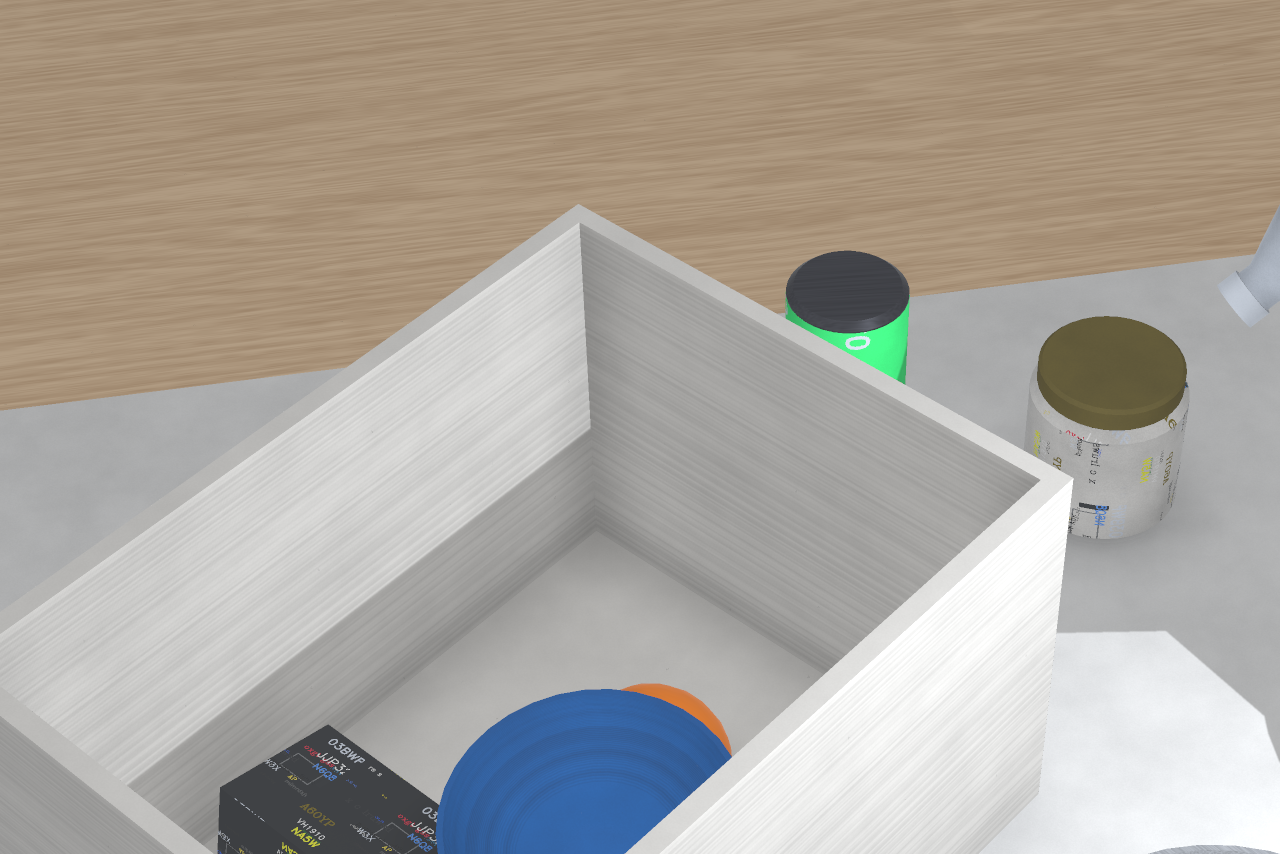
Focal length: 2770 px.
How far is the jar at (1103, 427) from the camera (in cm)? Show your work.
Actual size ≈ 11.9 cm
Edges: (1088, 537), (1120, 317)
Size in pixels = √((1120 − 1088)² + (537 − 317)²) = 222 px
Distance from the camera = focal length × actual size ÷ size in pixels = 2770 × 11.9 ÷ 222 = 148.5 cm
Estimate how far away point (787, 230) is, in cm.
306.0
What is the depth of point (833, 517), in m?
1.354
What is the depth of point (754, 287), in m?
2.992
